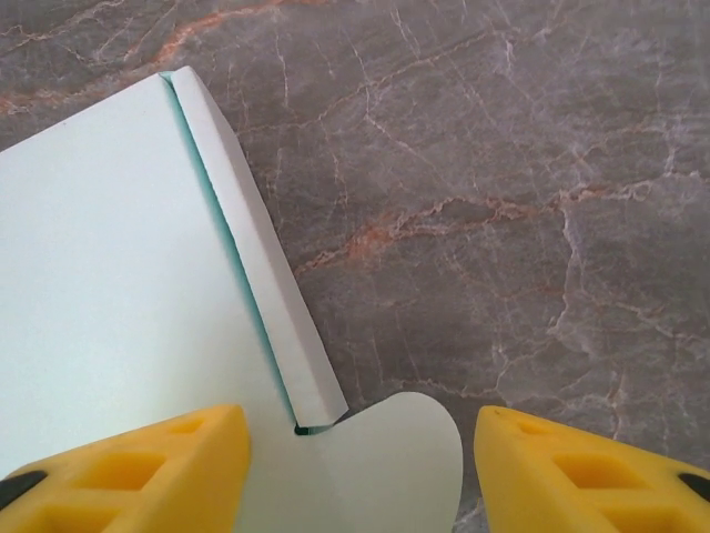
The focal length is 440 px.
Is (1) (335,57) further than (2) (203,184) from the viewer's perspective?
Yes

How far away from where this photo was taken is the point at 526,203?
5.39 inches

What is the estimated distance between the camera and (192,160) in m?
0.12

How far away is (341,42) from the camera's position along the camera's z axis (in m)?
0.16

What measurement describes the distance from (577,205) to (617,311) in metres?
0.03

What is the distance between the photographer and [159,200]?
11.5 cm

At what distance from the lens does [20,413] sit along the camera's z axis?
0.373 feet

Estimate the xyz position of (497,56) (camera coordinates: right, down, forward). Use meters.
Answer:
(0.048, -0.072, 0.149)

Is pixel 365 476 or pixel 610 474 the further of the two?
pixel 365 476

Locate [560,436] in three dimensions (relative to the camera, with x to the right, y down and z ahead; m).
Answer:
(0.035, 0.030, 0.075)

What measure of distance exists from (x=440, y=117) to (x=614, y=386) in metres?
0.10

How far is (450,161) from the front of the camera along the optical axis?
0.14 meters

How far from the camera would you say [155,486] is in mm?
61

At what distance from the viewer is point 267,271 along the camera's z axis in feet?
0.36

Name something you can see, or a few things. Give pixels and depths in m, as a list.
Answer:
- side strip (261, 267): 0.109 m
- box panel (111, 278): 0.115 m

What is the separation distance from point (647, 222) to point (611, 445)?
8.6cm

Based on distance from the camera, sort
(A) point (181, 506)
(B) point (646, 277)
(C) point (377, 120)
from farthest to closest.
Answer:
1. (C) point (377, 120)
2. (B) point (646, 277)
3. (A) point (181, 506)

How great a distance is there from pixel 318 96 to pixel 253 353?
0.10 m
